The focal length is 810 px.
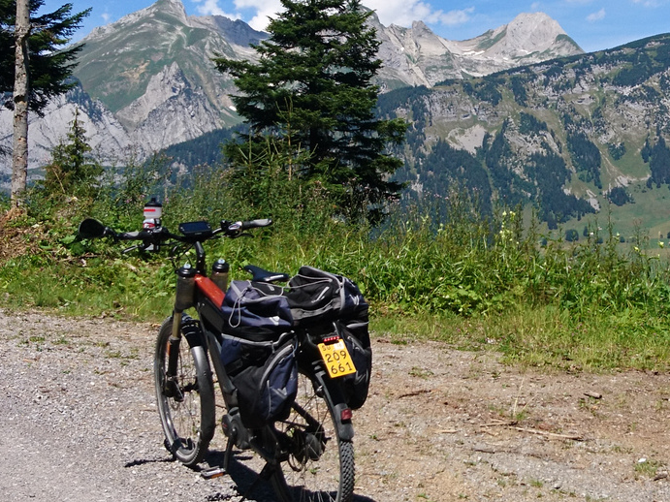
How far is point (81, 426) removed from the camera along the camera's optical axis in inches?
255

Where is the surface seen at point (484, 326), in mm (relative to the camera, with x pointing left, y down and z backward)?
(-1745, 871, -9372)

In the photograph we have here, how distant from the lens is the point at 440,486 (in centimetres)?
505

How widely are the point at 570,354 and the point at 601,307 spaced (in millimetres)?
1672

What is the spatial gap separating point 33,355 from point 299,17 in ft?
78.1

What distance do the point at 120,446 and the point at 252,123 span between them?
86.5 feet

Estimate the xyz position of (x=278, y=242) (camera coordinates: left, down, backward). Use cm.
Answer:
(69, -15, -1233)

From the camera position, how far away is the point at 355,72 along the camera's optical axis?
29.9 metres

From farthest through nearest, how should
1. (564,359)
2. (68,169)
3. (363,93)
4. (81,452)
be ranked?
(363,93)
(68,169)
(564,359)
(81,452)

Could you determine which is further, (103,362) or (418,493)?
(103,362)

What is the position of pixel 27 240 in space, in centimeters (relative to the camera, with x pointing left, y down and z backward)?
(425, -24, -1355)

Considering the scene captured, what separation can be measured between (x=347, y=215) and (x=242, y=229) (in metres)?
11.0

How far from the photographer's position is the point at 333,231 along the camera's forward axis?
12.3 meters

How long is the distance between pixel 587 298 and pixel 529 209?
187 cm

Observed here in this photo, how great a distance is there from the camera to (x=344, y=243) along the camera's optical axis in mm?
11736

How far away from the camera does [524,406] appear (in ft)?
21.4

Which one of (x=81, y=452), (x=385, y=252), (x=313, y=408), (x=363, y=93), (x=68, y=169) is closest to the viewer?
(x=313, y=408)

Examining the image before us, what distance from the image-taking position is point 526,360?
7959 millimetres

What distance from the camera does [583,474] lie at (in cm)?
506

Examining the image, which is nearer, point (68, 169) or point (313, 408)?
point (313, 408)

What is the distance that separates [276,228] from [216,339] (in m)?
7.69

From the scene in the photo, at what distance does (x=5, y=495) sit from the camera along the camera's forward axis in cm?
518

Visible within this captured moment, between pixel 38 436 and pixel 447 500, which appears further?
pixel 38 436
